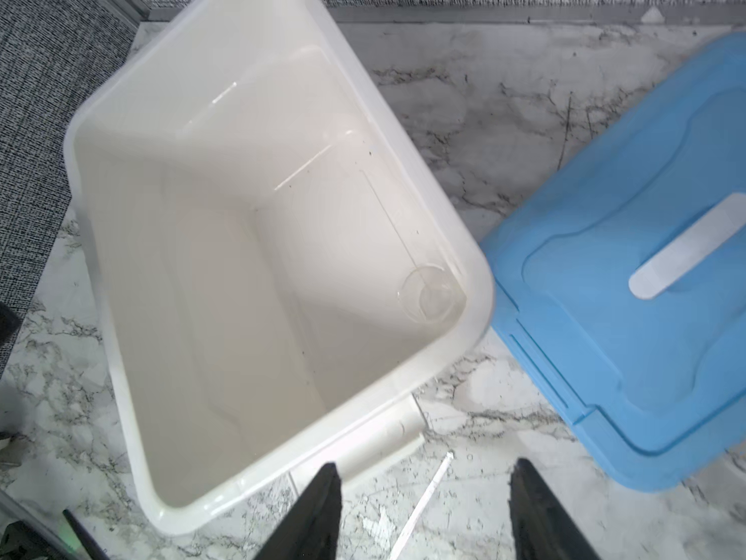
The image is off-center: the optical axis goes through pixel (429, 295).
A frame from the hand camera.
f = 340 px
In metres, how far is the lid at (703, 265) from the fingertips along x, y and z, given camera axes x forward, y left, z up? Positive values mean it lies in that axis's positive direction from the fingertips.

0.179, -0.232, 0.069

